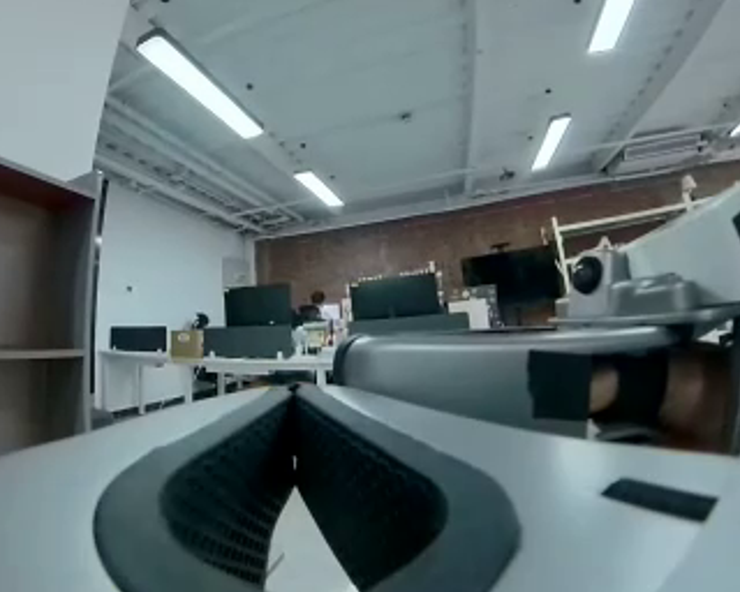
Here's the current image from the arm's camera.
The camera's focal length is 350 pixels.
Prompt: what is distance of the surface at <262, 317> to the camera
Measure in m.
Response: 2.81m

Prompt: What distance separates the surface at <54, 142> from the camera in m?
Response: 0.49m

Prompt: What is the distance between the camera and the surface at <186, 343> in m?
Response: 2.78m

Prompt: Quick one: depth of the surface at <107, 243> in m?
Response: 3.15m

Prompt: How far into the scene is the surface at <528, 234>, counting from the camera in m?
Response: 5.13m

Prompt: I'd like the distance from the camera to the surface at <63, 389>. Measure in m.
Response: 0.47m

Prompt: Tell me how far into the scene the surface at <35, 364> sits, measured from the camera. Measure in m.
Response: 0.46m

Prompt: Taking depth into account, what's the distance between the surface at <528, 234> and the surface at <107, 243> in m?
Response: 5.67m

